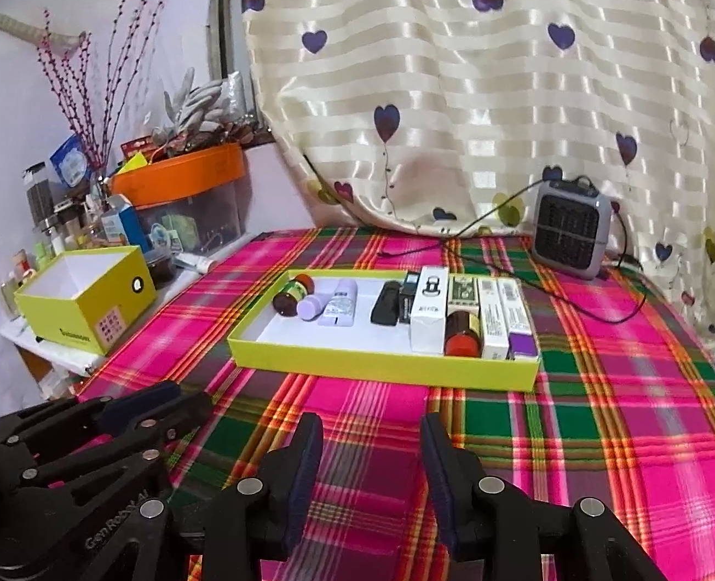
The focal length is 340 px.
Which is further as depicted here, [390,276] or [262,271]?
[262,271]

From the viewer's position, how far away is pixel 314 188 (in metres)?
0.602

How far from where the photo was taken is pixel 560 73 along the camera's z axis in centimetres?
39.6

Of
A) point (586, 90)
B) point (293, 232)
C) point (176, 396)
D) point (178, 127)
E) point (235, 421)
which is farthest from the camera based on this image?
point (293, 232)

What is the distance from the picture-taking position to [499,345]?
0.255 m

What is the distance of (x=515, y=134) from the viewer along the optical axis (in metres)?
0.492

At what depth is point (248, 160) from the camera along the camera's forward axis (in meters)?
0.681

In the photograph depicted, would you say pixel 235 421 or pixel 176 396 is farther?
pixel 235 421

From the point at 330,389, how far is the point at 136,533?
0.233m

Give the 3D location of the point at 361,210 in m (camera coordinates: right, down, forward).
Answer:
(0.006, -0.141, 0.584)

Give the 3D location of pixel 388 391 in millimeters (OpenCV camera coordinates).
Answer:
(26, 83, 268)

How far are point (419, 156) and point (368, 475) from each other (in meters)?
0.463

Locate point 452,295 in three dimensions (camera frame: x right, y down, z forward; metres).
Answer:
(0.095, 0.004, 0.331)

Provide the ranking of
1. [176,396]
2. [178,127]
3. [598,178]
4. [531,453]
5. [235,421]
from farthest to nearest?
1. [178,127]
2. [598,178]
3. [235,421]
4. [531,453]
5. [176,396]

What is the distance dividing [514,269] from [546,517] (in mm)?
448

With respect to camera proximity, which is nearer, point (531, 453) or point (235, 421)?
point (531, 453)

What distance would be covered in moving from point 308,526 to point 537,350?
0.214 m

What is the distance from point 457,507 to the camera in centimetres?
6.5

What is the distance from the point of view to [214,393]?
0.284 metres

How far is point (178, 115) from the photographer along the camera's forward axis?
53.4cm

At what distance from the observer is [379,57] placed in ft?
1.474

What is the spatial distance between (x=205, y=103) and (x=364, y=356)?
0.562m

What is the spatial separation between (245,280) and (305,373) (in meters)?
0.254
